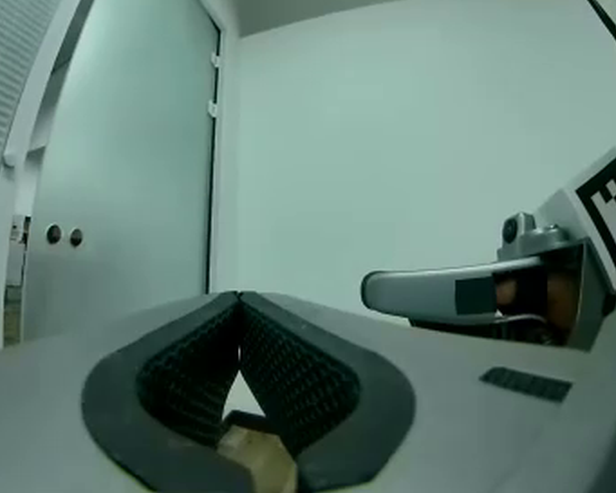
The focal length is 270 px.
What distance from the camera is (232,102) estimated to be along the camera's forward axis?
4.264 feet

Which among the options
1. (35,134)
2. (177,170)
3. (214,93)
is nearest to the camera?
(35,134)

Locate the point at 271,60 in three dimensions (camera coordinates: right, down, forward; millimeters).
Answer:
(-173, -1110, 1386)

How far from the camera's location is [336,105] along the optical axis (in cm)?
133.0

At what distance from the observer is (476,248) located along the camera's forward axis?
1.247m

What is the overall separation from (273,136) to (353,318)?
1.429 meters

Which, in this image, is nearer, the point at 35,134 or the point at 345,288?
the point at 35,134

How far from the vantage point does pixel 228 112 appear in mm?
1263

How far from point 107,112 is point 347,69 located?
128.0 centimetres

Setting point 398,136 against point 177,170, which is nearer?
point 177,170

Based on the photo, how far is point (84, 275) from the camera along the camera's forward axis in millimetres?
506

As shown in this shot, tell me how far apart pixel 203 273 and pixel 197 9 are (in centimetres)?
128.3

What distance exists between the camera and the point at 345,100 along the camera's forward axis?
1322 millimetres

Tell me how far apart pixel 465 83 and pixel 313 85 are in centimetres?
82.1

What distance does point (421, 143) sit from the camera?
1.274 metres

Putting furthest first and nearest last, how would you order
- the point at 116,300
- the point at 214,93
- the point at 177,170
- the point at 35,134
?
the point at 214,93 → the point at 177,170 → the point at 116,300 → the point at 35,134

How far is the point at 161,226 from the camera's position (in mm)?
808

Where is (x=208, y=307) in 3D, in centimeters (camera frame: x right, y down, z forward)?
(-3.6, 2.4, 10.1)

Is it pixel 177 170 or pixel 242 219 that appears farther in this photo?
pixel 242 219

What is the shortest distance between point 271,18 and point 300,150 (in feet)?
3.695

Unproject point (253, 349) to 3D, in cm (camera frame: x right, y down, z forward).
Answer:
(-2.0, 4.1, 10.9)

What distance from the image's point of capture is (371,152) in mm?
1307

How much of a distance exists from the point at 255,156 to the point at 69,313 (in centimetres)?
115.8
